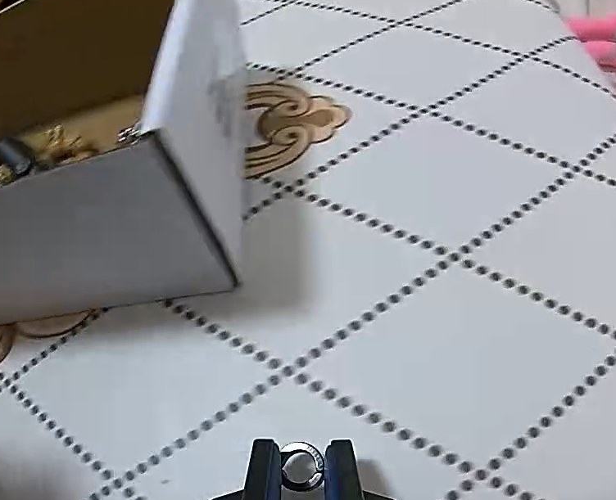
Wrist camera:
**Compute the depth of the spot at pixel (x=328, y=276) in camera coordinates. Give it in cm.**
16.1 cm

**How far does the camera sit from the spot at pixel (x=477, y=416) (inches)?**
5.1 in

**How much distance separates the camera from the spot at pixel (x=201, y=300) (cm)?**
16.4 cm

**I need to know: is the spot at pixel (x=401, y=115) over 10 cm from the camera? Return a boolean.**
true

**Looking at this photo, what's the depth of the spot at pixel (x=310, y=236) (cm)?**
17.1 cm

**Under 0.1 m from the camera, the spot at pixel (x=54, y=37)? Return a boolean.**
false

